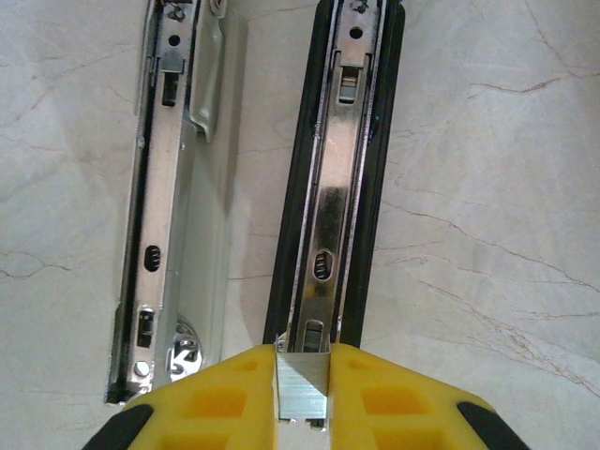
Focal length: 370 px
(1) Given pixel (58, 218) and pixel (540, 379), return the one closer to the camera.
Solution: pixel (540, 379)
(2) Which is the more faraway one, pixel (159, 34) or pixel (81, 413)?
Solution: pixel (81, 413)
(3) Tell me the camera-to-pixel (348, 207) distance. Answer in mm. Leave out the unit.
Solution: 111
